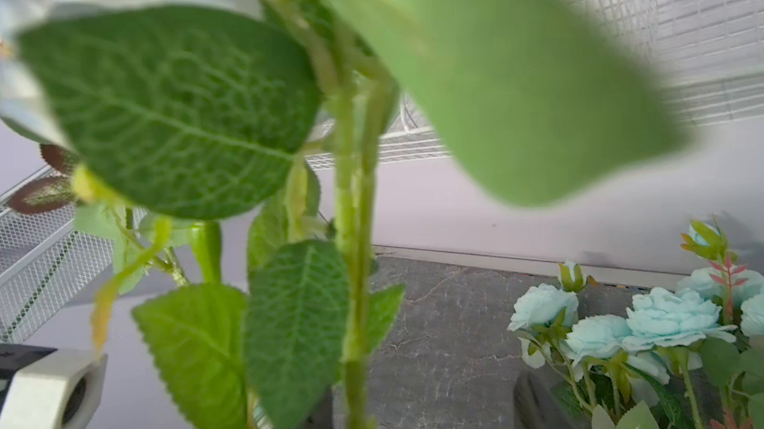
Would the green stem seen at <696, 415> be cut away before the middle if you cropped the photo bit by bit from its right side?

yes

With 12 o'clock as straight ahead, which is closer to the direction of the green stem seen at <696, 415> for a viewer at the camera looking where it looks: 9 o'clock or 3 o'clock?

3 o'clock

